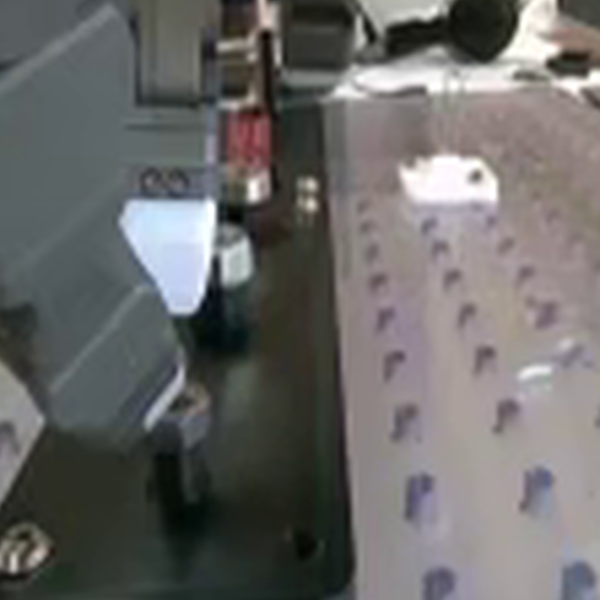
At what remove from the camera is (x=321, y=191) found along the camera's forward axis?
31.2cm

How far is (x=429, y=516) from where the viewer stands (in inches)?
5.95

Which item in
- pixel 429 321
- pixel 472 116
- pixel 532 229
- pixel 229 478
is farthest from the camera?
pixel 472 116

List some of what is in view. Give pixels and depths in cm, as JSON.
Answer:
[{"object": "smaller nut", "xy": [186, 418], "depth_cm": 14.3}]

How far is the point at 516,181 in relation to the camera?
341 millimetres

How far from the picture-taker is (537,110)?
18.44 inches

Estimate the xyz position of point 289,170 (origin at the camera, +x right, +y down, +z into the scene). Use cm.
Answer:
(-0.5, -4.6, 34.5)

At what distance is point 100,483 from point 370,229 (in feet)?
0.538

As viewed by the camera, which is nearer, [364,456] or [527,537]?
[527,537]

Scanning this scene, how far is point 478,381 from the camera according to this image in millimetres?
193

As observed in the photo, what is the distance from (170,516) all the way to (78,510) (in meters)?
0.018

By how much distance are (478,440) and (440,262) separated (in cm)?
9.6

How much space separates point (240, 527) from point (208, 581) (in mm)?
12

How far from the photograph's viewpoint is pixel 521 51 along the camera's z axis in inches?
45.80

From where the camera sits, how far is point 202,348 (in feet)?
0.663

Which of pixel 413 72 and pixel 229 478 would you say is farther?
pixel 413 72

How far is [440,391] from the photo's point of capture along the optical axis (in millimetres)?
191

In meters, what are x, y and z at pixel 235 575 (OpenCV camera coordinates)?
(-0.011, 0.036, 0.130)
